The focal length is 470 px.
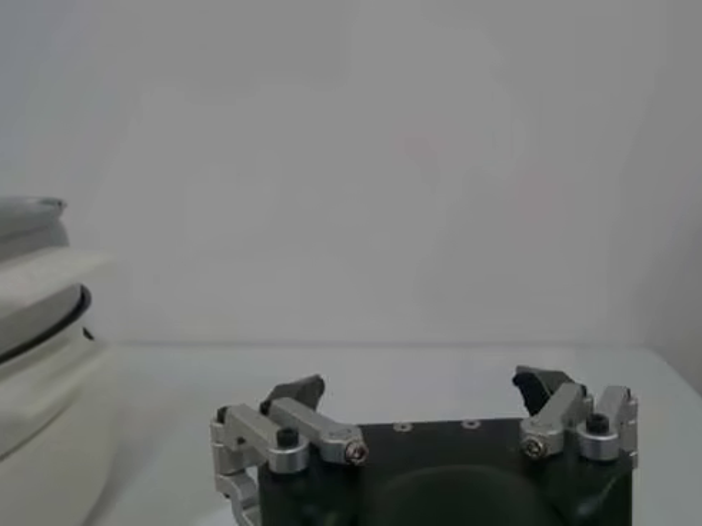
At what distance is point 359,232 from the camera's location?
22.60 inches

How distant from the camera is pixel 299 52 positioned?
1.734ft

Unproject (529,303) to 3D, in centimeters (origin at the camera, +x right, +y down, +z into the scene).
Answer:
(22.2, 5.0, 56.4)

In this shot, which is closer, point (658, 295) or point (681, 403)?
point (681, 403)

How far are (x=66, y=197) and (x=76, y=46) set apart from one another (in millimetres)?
180

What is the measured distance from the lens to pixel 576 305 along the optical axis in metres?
0.554

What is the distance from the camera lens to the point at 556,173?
514mm

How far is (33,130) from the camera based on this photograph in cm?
61.0

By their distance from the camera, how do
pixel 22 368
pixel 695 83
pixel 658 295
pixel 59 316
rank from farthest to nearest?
pixel 658 295 → pixel 695 83 → pixel 59 316 → pixel 22 368

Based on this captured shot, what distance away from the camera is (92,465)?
1.204 ft

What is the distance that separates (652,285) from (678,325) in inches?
2.57

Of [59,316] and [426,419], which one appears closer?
[59,316]

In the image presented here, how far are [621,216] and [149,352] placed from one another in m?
0.617

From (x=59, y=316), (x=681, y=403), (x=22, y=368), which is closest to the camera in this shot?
(x=22, y=368)

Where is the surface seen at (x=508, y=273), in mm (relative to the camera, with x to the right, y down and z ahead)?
(192, 13, 558)

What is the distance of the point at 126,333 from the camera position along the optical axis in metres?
0.668

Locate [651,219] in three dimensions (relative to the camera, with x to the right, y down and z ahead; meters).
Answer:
(0.346, -0.050, 0.510)

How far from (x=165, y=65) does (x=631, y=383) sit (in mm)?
623

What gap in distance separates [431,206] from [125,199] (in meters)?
0.379

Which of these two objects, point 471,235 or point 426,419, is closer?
point 426,419

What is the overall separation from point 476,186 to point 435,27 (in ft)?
0.574

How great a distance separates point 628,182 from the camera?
50.3 cm

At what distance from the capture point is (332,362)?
0.573 meters
